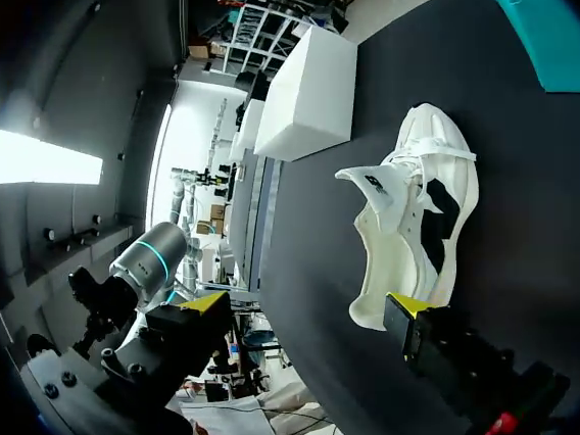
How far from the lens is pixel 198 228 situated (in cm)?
401.6

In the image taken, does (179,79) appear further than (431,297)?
Yes

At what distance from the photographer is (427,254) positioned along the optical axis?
0.179 metres

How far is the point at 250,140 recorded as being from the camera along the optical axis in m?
1.463

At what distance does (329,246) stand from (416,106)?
34.7cm

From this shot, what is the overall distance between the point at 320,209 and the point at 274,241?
1.245ft

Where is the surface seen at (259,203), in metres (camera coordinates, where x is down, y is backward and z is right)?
(-0.078, -1.217, -0.172)

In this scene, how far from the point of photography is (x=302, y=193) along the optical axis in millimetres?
653

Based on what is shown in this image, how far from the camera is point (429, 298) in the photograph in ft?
0.610

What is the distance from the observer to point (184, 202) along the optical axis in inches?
88.36

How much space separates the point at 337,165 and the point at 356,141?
82mm

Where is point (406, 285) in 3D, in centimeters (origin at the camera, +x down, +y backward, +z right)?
(7.1, -19.0, 12.0)

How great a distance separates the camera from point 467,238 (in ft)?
0.619

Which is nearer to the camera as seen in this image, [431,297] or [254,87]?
[431,297]

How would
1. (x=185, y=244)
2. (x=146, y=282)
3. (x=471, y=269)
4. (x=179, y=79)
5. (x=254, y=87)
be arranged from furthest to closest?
(x=179, y=79), (x=254, y=87), (x=185, y=244), (x=146, y=282), (x=471, y=269)

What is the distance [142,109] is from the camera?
340.4 centimetres

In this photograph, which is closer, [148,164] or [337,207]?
[337,207]

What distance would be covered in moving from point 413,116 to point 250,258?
1181 millimetres

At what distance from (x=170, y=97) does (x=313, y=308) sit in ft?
16.341

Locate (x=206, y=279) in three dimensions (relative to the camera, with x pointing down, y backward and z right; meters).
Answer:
(1.307, -4.220, -1.796)

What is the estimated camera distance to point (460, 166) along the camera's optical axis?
17.3 centimetres

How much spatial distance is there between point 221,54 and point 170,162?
2556 millimetres

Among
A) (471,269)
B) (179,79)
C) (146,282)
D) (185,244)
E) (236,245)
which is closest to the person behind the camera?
(471,269)
